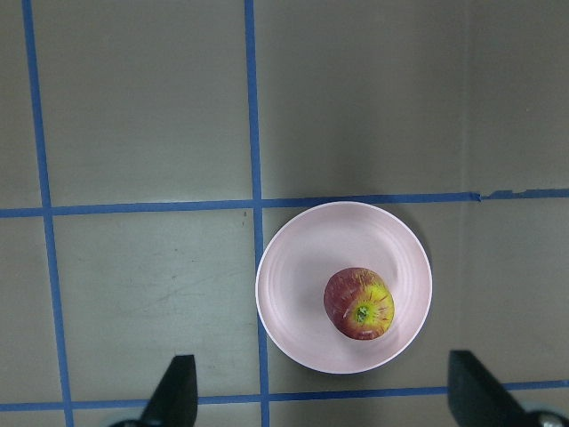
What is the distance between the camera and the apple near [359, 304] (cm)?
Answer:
about 41.3 cm
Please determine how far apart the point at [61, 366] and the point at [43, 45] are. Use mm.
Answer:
about 367 mm
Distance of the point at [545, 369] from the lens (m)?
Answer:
about 0.506 m
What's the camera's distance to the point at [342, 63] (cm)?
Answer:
about 45.3 cm
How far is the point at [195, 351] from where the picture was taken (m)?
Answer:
about 0.492 m
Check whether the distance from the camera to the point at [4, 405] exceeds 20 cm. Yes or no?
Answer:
yes
